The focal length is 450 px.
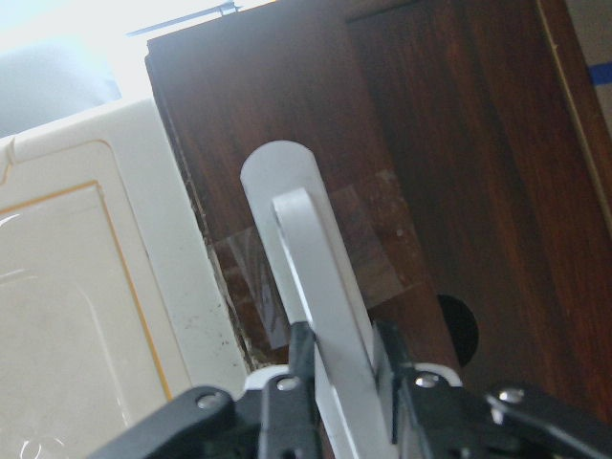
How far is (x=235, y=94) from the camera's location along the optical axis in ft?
0.58

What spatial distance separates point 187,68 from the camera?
176mm

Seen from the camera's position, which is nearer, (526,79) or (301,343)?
(301,343)

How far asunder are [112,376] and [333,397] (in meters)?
0.12

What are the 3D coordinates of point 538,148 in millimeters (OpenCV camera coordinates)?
(112, -40, 223)

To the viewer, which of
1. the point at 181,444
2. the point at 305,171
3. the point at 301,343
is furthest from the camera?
the point at 305,171

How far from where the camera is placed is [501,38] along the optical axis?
22.2 centimetres

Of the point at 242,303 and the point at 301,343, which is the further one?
the point at 242,303

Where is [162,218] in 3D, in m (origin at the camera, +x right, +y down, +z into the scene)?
(-0.072, -0.005, 0.214)

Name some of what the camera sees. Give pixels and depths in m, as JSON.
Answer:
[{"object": "white bar", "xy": [316, 286], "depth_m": 0.148}]

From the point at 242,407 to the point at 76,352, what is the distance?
0.14 m

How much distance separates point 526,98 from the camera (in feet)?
0.73

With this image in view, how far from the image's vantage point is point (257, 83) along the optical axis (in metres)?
0.18

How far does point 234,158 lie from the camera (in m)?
0.18

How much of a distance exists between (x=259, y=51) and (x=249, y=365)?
135 millimetres

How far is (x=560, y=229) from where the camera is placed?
22.3 cm

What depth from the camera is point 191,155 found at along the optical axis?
0.578ft

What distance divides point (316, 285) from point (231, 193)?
0.179ft
